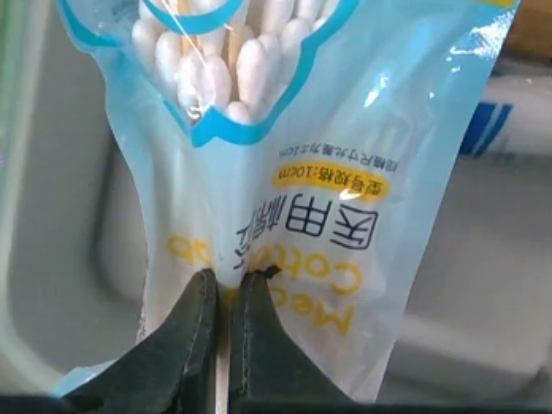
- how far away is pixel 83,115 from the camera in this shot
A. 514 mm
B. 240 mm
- B
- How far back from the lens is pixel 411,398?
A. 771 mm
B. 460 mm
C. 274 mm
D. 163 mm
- C
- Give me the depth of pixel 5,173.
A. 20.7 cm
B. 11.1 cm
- A
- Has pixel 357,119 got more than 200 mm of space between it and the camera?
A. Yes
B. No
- B
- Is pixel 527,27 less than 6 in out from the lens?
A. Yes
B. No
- B
